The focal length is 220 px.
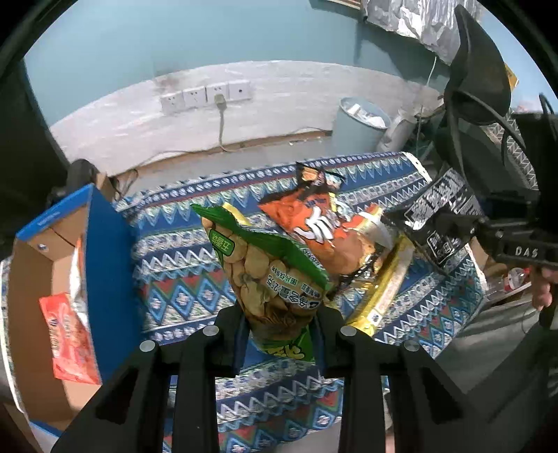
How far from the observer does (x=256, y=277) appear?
83 millimetres

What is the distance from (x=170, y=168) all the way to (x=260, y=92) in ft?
1.66

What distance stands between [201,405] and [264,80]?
890mm

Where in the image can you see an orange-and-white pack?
(370,223)

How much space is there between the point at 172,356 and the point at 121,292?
0.20 meters

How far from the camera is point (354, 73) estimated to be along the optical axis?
0.71 m

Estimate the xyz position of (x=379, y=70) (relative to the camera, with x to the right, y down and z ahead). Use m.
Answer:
(0.482, -0.776, 0.702)

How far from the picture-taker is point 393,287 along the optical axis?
0.27 meters

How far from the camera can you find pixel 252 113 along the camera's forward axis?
0.78 meters

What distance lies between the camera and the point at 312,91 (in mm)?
761

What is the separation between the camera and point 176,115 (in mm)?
663

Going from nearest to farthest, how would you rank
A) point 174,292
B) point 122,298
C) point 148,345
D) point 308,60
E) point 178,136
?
point 148,345
point 122,298
point 174,292
point 308,60
point 178,136

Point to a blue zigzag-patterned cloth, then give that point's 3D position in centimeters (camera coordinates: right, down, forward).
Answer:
[181,279], at (-12.5, 5.8, 25.6)

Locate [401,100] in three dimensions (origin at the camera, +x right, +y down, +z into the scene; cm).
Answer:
(70.8, -76.9, 89.6)

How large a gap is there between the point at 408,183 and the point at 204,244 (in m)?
0.42

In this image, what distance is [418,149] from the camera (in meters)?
0.96

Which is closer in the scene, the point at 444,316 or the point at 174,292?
the point at 174,292

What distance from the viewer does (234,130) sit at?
0.83 meters

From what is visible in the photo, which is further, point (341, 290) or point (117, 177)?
point (117, 177)
